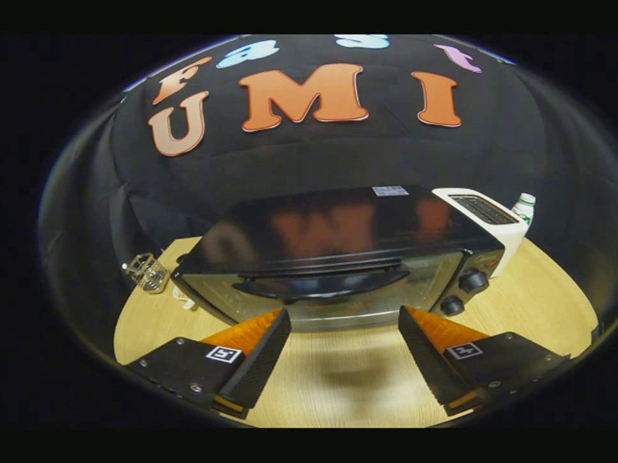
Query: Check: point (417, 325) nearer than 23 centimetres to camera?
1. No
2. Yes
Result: 2
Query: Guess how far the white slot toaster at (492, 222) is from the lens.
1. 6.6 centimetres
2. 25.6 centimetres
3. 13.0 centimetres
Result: 2
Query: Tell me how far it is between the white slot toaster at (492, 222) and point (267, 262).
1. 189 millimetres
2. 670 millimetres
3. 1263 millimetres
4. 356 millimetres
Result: 4
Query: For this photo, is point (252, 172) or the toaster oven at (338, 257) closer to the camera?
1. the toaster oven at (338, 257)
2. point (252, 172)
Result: 1
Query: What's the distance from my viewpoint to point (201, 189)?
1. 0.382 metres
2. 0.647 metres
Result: 2
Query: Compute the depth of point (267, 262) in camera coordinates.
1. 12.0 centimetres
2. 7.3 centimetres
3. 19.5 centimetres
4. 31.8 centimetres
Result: 3
